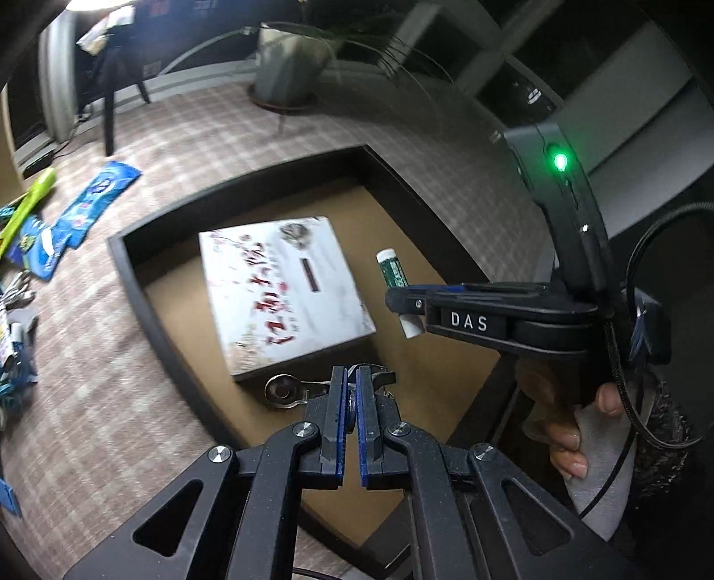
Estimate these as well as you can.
the spot at column 295, row 110 z-depth: 350 mm.
the dark-rimmed tray at column 133, row 285 z-depth: 143 mm.
the tube at column 393, row 270 z-depth: 203 mm.
the spot at column 257, row 361 z-depth: 169 mm.
